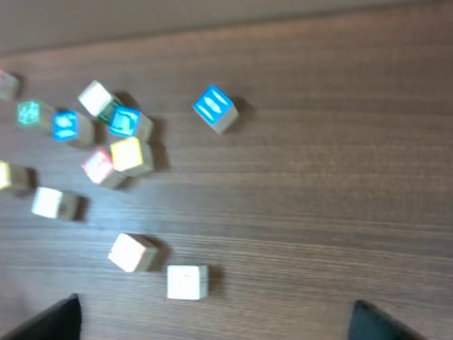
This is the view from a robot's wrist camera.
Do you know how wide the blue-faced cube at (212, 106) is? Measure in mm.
approximately 39mm
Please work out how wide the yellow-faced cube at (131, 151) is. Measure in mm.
approximately 38mm
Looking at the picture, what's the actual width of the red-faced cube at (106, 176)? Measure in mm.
approximately 28mm
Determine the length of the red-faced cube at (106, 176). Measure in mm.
approximately 41mm
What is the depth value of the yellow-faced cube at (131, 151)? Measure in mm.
approximately 355mm
